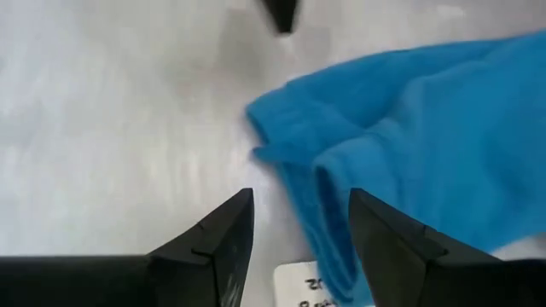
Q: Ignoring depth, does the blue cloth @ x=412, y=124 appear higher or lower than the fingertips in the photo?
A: higher
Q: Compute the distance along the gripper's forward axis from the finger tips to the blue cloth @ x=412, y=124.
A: 7.5 cm
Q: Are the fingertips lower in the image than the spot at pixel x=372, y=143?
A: yes
